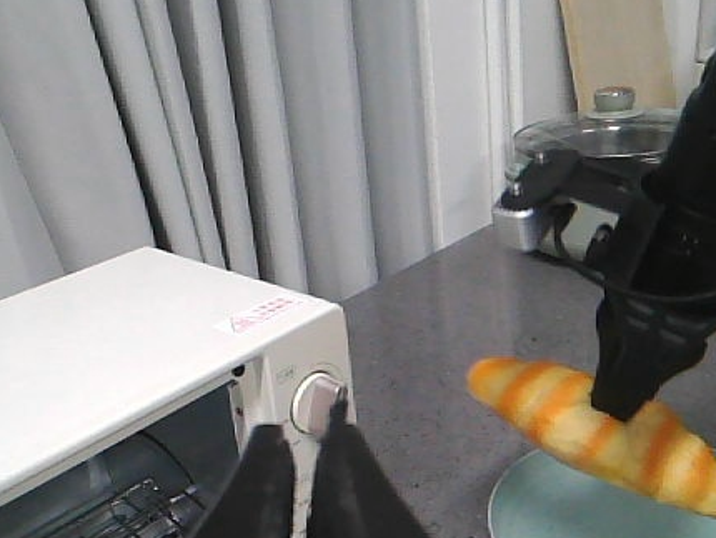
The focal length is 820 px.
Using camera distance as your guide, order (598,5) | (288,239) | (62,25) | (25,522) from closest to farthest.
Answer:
(25,522)
(62,25)
(288,239)
(598,5)

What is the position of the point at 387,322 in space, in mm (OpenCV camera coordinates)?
(30, 56, 871)

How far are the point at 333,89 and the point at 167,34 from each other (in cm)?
21.9

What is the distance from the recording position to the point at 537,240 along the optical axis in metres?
0.42

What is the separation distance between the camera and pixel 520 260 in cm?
98.3

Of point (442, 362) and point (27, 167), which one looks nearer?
point (27, 167)

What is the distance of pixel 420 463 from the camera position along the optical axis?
64.7 cm

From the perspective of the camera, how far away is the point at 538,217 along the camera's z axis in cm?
41.3

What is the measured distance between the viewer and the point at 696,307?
1.322 feet

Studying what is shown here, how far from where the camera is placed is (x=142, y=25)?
73.6cm

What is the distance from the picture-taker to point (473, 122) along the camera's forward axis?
1059 mm

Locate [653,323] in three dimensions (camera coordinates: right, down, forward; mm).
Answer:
(141, 26, 407)

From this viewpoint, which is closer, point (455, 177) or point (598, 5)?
point (455, 177)

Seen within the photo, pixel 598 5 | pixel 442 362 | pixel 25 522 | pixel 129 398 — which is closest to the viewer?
pixel 129 398

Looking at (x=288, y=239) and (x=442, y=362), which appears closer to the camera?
(x=442, y=362)

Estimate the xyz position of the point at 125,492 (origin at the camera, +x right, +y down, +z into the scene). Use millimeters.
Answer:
(-151, 145, 531)

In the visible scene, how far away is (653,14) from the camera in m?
1.28

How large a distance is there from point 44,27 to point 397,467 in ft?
1.53

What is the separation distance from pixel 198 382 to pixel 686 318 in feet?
0.77

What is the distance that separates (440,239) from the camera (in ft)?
3.48

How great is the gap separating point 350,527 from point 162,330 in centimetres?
38.5

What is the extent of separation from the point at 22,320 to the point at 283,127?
0.46m

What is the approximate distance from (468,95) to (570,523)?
62.1cm
